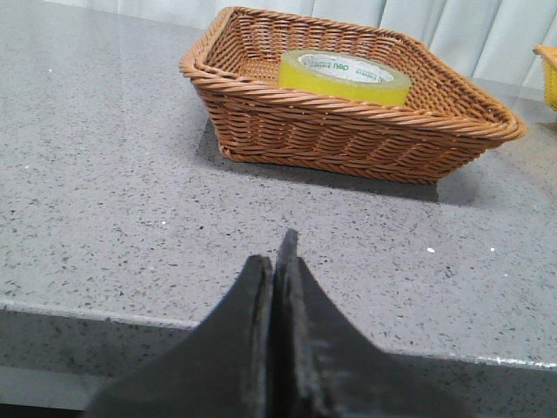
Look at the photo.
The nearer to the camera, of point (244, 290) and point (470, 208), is point (244, 290).
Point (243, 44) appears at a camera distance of fifty-four centimetres.
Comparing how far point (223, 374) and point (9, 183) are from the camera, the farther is point (9, 183).
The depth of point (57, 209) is twenty-three centimetres.
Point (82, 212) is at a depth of twenty-three centimetres.
